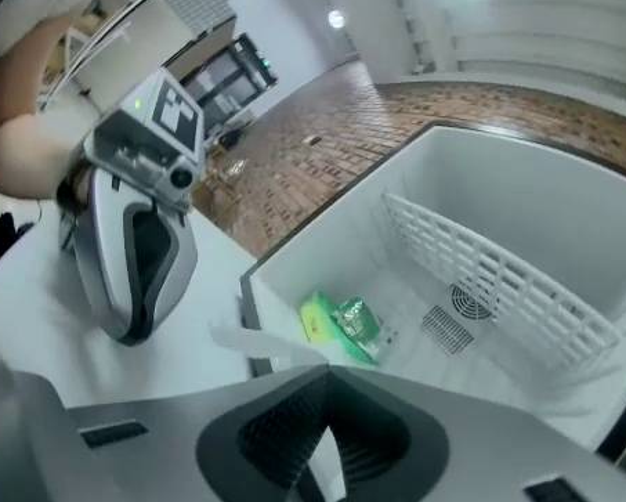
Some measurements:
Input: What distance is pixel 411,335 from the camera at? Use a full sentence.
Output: The camera sees pixel 411,335 at a depth of 11.7 inches.
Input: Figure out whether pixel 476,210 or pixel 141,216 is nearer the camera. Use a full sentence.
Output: Weighing pixel 141,216 against pixel 476,210 for camera distance, the nearer is pixel 141,216.
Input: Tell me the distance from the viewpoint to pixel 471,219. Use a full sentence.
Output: The photo places pixel 471,219 at a depth of 12.6 inches.
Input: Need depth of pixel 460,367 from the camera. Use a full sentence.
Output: In this image, the depth of pixel 460,367 is roughly 9.1 inches.
